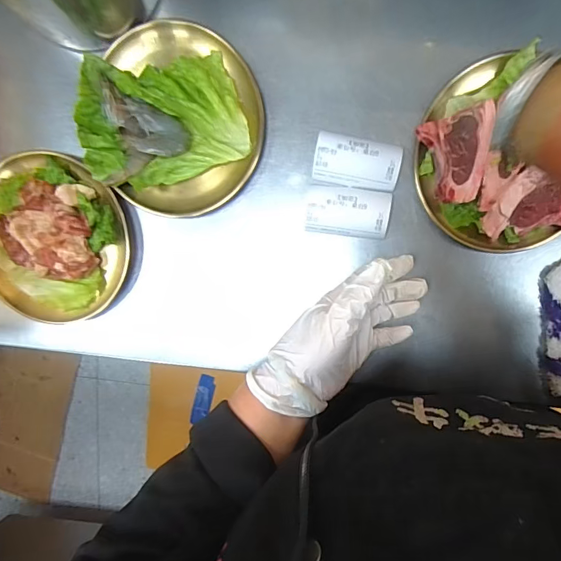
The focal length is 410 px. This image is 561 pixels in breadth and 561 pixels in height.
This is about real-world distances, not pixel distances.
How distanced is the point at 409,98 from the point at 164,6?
0.793 ft

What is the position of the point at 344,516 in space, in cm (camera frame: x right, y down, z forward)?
(2.9, 10.4, 16.4)

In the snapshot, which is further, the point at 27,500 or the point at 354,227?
the point at 27,500

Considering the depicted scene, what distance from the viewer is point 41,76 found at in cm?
46.2

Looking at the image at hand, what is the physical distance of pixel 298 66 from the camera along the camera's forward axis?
0.410 metres

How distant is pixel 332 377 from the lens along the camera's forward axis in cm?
31.5

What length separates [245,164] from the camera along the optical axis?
41.7 centimetres

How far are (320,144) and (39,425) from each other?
141.3cm

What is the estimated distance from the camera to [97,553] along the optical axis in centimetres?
27.5

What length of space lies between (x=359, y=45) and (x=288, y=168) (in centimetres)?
12.4

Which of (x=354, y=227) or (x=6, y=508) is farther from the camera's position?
(x=6, y=508)

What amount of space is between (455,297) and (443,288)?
0.61 inches

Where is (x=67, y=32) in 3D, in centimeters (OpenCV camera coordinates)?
(-18.2, -20.9, 41.3)

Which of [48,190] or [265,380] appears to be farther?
[48,190]

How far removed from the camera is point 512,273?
1.267ft

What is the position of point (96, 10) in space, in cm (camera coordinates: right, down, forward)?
(-15.8, -23.2, 42.0)

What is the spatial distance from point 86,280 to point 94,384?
99.3 centimetres

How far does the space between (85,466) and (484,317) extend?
55.43 inches

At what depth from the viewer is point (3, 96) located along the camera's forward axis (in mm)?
480

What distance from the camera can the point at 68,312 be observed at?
1.452 feet

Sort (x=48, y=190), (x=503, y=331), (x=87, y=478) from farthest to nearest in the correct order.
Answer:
(x=87, y=478), (x=48, y=190), (x=503, y=331)

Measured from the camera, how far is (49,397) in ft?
4.384

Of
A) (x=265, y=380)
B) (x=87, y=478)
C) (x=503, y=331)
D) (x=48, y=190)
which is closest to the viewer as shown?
(x=265, y=380)
